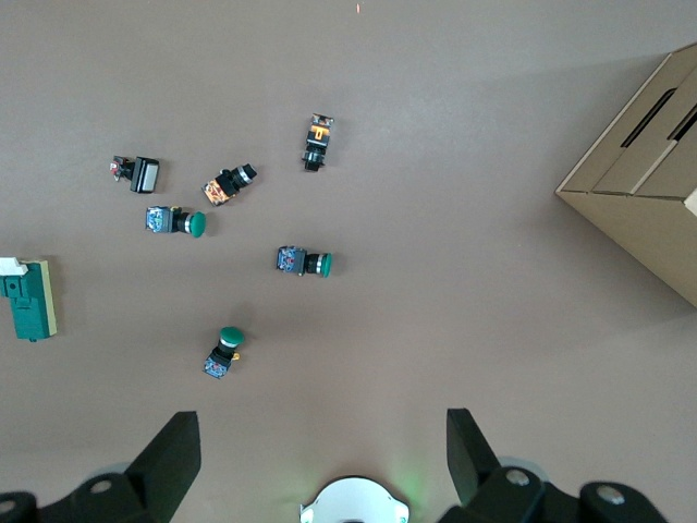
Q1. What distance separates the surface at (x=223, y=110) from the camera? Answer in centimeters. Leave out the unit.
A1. 60.5

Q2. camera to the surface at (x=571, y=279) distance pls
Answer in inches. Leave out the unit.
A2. 25.8

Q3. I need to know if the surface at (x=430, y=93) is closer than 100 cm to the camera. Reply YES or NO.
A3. YES

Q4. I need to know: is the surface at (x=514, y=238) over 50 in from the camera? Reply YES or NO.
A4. NO

